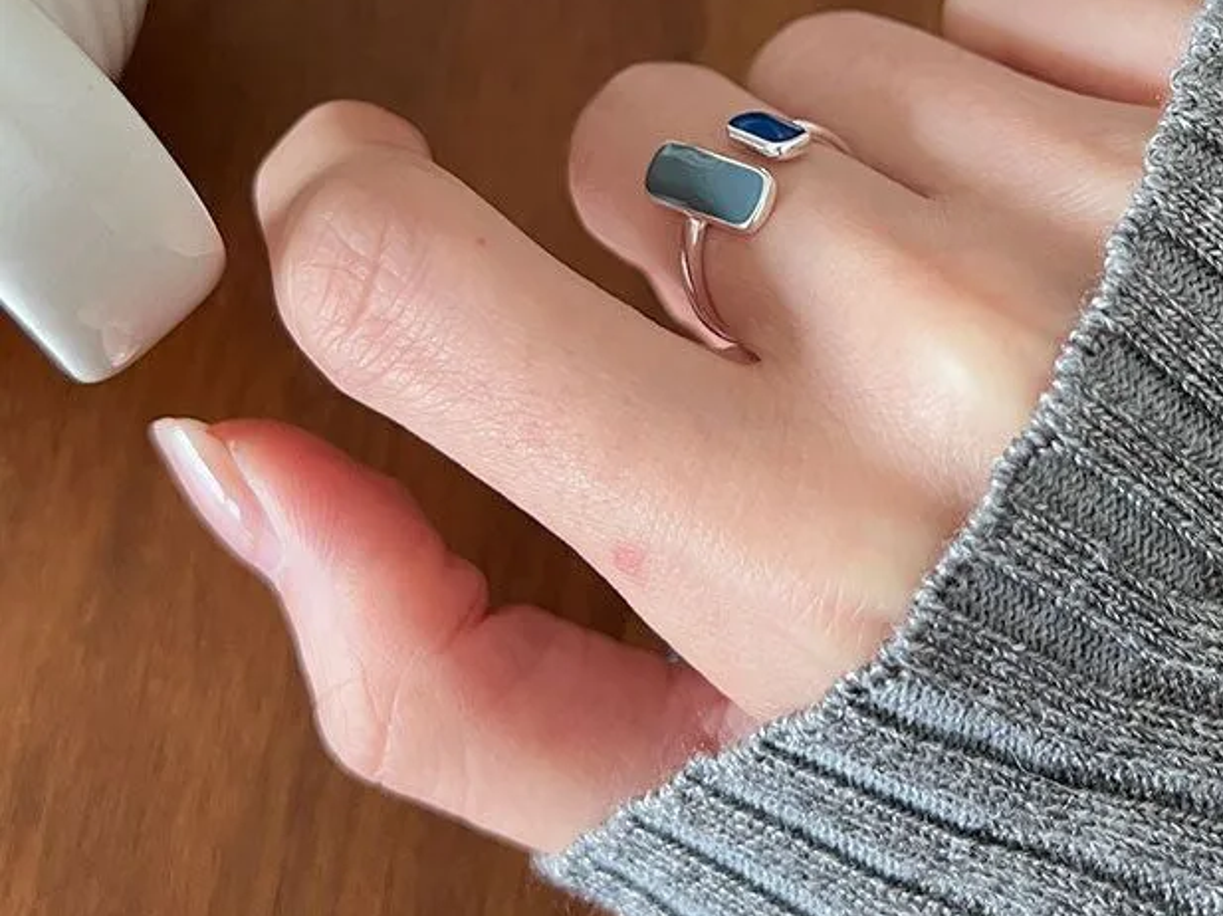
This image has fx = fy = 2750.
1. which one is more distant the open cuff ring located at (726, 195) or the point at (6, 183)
the open cuff ring located at (726, 195)
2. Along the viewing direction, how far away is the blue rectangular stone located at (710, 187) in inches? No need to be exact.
10 inches
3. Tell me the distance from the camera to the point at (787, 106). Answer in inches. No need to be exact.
10 inches
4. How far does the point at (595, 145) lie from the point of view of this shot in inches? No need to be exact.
10 inches
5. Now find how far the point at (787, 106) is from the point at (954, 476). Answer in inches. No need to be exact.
2 inches
